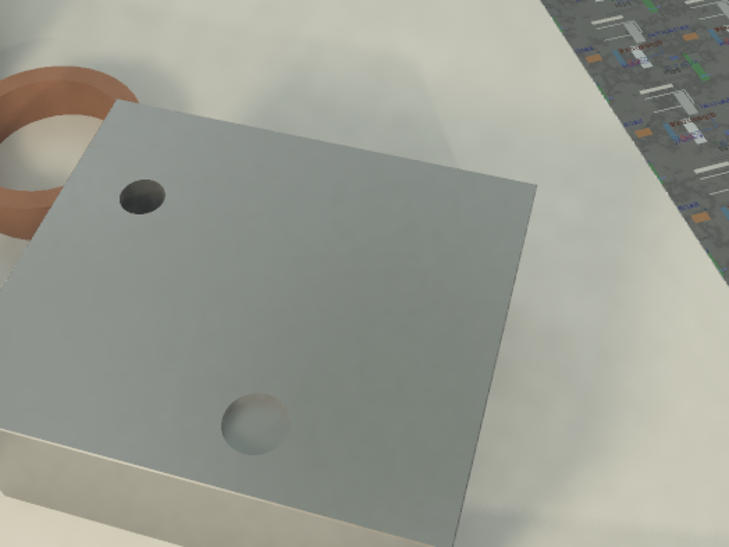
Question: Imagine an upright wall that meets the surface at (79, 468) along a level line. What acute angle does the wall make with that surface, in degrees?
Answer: about 0°

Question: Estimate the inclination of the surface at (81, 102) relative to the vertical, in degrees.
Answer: about 0°

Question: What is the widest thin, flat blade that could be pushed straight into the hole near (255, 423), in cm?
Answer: about 2.3 cm

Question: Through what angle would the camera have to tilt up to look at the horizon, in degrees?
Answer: about 54°

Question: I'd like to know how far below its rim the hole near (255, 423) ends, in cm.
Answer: about 0.5 cm

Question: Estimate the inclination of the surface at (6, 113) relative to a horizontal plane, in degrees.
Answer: about 90°

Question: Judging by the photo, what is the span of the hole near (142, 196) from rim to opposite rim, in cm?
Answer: about 1.8 cm

